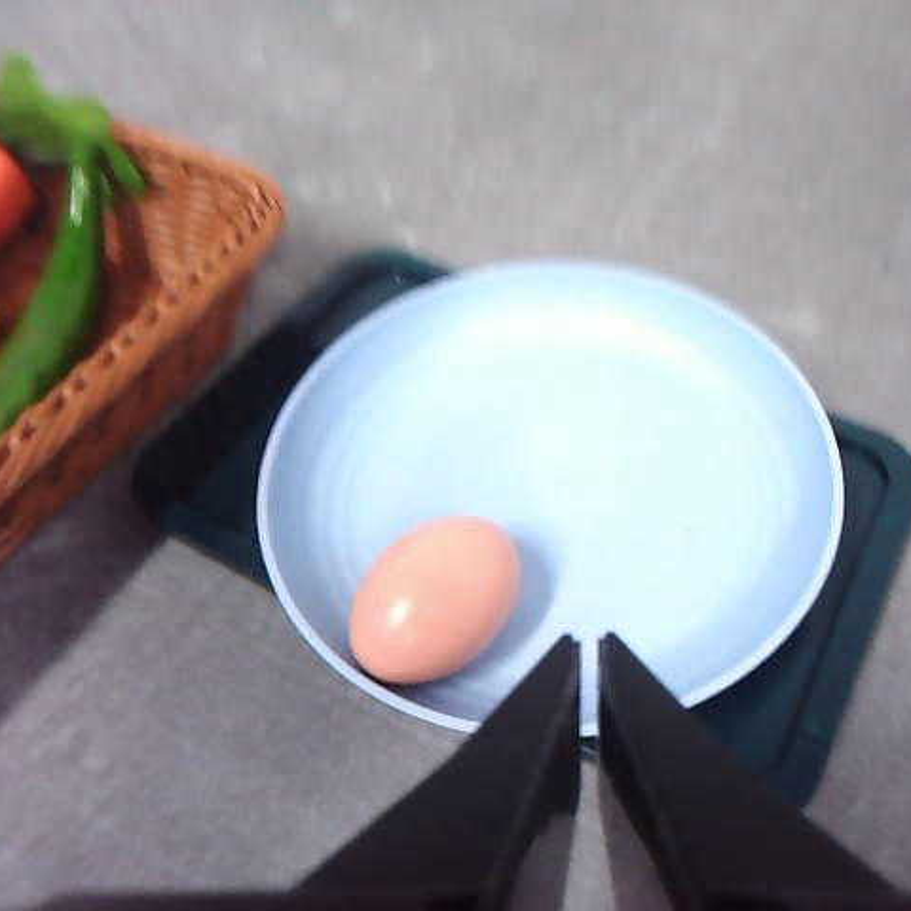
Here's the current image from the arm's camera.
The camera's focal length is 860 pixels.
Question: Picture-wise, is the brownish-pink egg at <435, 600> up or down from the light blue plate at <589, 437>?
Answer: down

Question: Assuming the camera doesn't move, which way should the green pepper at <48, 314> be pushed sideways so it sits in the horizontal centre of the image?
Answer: right

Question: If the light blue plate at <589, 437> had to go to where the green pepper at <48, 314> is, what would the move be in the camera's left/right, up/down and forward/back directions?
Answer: 21 cm left, then 5 cm up, then 0 cm back

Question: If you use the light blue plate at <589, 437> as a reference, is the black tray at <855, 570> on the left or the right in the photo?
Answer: right

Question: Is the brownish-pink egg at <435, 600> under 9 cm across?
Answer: yes

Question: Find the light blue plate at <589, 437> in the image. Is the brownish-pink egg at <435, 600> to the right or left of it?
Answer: left

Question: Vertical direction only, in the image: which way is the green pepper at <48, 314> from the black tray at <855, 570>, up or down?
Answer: up

